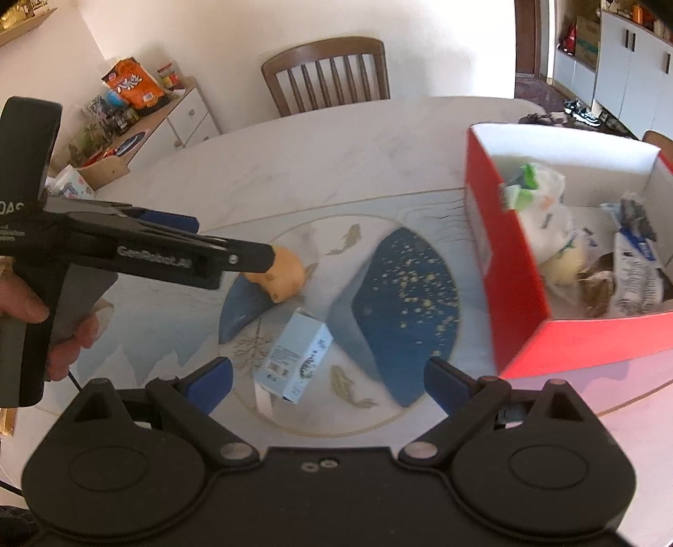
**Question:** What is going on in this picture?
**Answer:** Black grippers, one of them held by a person's hand, are over a decorated table with a small light blue box, an orange-tan lump and a red box of packaged items, with a wooden chair and cabinets behind.

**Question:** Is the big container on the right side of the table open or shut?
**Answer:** It's open at the top.

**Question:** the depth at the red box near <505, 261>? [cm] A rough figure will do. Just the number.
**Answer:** 17

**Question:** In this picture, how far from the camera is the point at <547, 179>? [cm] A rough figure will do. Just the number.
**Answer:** 18

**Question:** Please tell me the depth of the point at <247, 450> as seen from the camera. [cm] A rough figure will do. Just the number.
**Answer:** 5

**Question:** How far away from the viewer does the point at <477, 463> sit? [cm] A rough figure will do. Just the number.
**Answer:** 4

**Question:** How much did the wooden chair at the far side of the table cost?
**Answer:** Can't tell from the photo.

